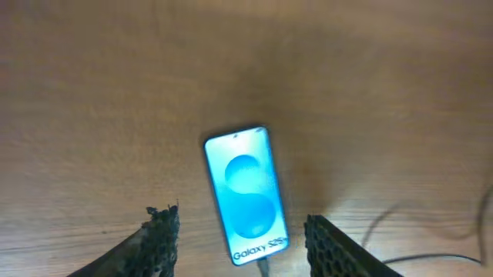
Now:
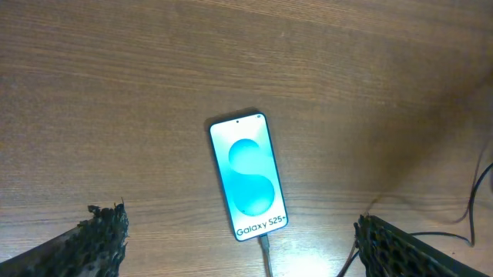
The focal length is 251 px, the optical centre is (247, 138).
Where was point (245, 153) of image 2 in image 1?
[243, 170]
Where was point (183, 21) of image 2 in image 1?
[175, 24]
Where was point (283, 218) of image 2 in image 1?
[284, 239]
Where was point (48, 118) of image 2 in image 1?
[20, 134]
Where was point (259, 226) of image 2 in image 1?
[257, 249]
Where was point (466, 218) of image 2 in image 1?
[474, 234]
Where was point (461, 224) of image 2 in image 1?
[468, 240]
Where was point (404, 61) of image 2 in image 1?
[415, 67]
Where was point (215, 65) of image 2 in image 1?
[211, 72]
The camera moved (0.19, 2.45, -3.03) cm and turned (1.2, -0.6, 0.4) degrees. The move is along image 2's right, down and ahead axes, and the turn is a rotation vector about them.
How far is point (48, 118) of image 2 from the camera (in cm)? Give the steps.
Same point in image 1: (20, 134)
Lens distortion: small
Without the rotation = (20, 134) rotated by (-1.2, 0.6, -0.4) degrees = (25, 141)
Disparity in x = 25 - 48 = -23 px
Pixels from centre = 25 - 247 = -222 px
Depth = (focal length * move right - pixels from centre * move ahead) / disparity = (251 * 0.19 - (-222) * (-3.03)) / (-23) = (47.69 - 672.66) / (-23) = -624.97 / (-23) = 27.2 cm
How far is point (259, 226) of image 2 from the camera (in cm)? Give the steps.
Same point in image 1: (257, 249)
Lens distortion: small
Without the rotation = (257, 249) rotated by (-1.2, 0.6, -0.4) degrees = (261, 255)
Disparity in y = 255 - 226 = 29 px
Pixels from centre = 255 - 138 = 117 px
Depth = (focal length * move down - pixels from centre * move ahead) / disparity = (251 * 2.45 - 117 * (-3.03)) / 29 = (614.95 - (-354.51)) / 29 = 969.46 / 29 = 33.4 cm
